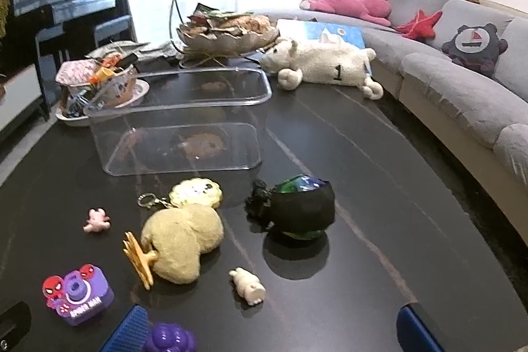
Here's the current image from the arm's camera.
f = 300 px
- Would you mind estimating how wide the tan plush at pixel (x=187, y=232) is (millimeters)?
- 55mm
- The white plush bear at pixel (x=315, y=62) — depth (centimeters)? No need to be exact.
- 63cm
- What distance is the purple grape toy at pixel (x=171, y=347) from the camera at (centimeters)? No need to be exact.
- 18cm
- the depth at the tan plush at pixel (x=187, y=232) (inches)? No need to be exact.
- 9in
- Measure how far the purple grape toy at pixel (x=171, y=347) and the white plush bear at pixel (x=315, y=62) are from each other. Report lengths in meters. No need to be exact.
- 0.65m
